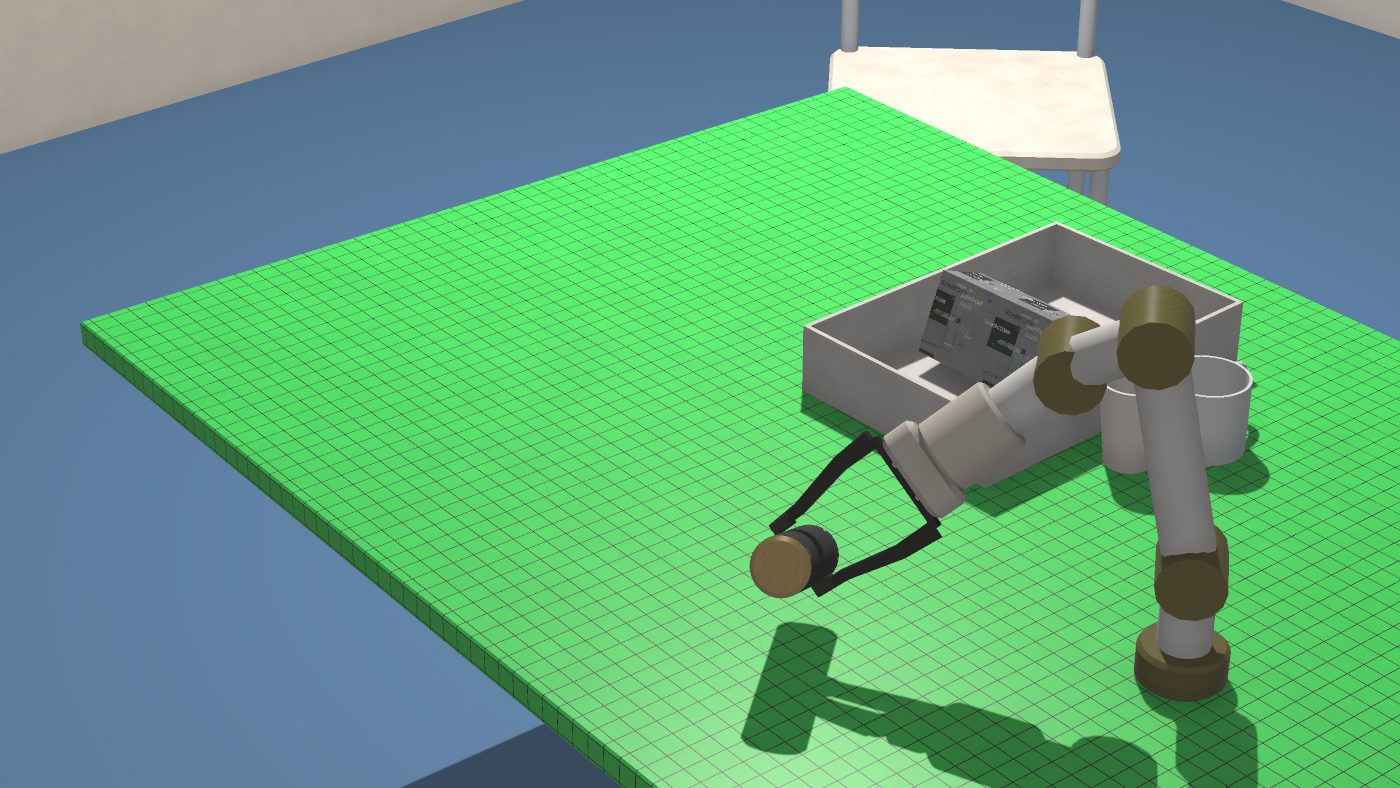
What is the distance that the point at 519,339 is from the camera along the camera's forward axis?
2.782 meters

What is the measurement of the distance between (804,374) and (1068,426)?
0.925 ft

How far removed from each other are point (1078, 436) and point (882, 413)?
0.196m

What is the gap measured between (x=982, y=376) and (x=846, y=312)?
0.509 feet

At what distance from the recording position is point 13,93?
495.3 cm

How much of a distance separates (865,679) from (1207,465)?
50.5cm

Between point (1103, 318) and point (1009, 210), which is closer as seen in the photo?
point (1103, 318)

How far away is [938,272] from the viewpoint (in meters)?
2.753

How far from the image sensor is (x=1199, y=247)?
4617 millimetres

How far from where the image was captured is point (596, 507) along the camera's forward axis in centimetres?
248.1

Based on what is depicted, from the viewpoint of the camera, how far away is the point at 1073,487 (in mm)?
2512

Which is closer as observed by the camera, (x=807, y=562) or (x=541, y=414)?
(x=807, y=562)

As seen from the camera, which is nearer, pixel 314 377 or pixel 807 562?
pixel 807 562

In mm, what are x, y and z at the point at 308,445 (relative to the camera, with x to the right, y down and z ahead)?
(-389, 51, 2585)

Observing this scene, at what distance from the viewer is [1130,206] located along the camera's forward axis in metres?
4.769

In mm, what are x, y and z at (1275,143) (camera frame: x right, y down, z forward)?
(1111, -484, 5021)

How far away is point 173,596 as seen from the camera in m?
3.639
